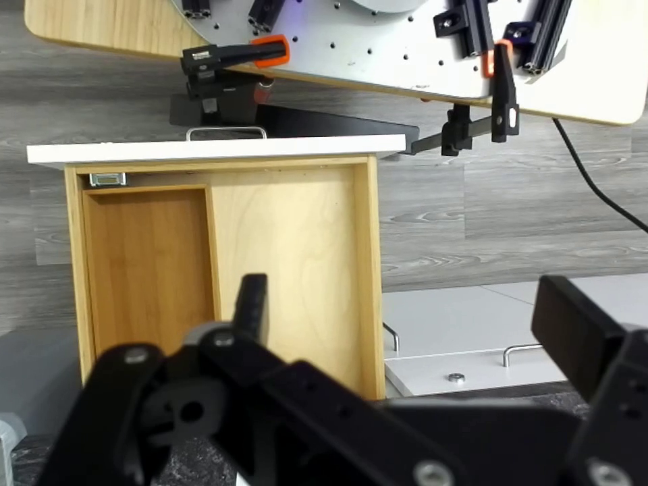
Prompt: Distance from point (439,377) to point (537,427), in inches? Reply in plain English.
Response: Taking depth into account, point (537,427) and point (439,377) are 25.3 inches apart.

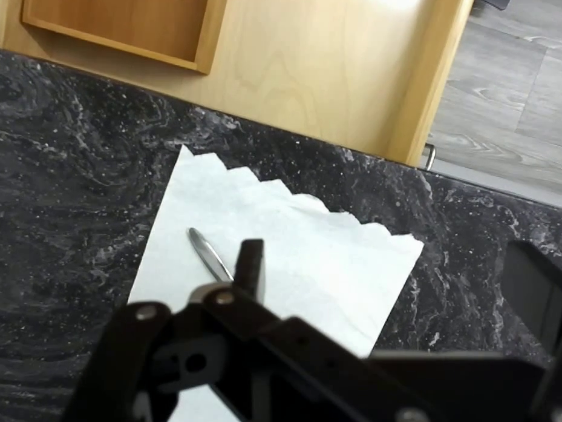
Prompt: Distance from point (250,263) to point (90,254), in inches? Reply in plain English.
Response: Taking depth into account, point (90,254) and point (250,263) are 9.7 inches apart.

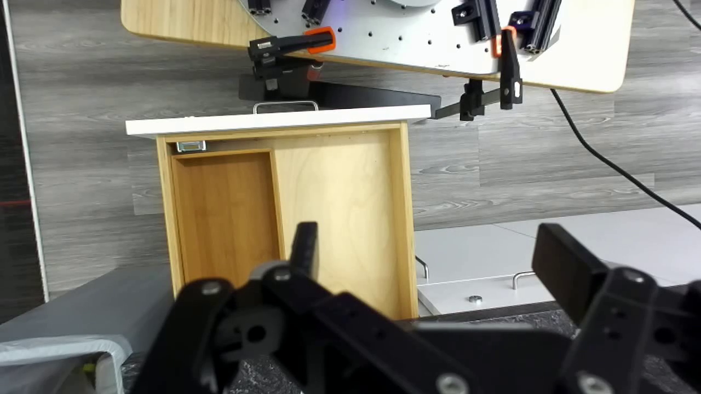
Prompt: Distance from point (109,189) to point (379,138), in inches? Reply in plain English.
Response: Taking depth into account, point (379,138) and point (109,189) are 41.6 inches apart.

